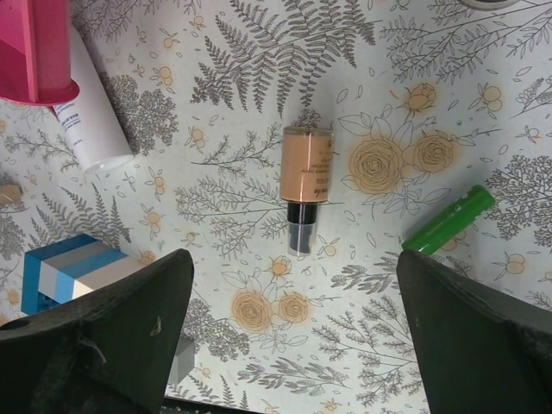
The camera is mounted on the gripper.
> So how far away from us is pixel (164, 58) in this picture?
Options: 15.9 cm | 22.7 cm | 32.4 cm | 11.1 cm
32.4 cm
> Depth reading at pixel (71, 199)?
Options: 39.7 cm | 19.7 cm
39.7 cm
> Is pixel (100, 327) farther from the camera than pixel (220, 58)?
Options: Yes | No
No
